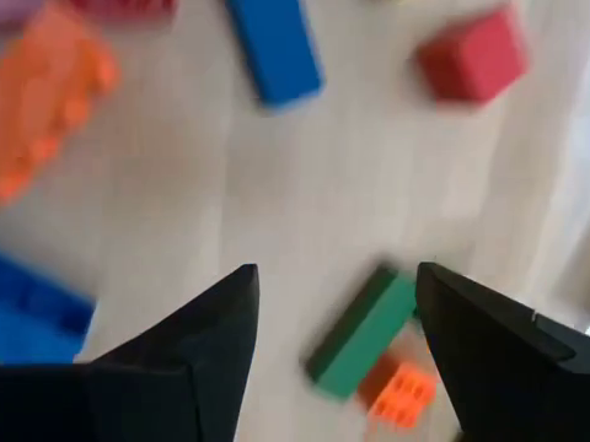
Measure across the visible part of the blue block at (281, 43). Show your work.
Real size ≈ 2.5 cm
Opposite edges: (246, 56), (308, 34)
Apparent size = √((308 - 246)² + (56 - 34)²) = 66 px
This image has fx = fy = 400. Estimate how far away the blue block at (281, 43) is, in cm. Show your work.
Depth = focal length · real size / apparent size = 400 · 2.5 / 66 = 15.2 cm
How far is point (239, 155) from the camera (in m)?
0.17
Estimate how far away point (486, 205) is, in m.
0.22
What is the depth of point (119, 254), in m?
0.17
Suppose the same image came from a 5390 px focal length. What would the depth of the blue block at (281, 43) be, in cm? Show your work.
Depth = focal length · real size / apparent size = 5390 · 2.5 / 66 = 204.2 cm
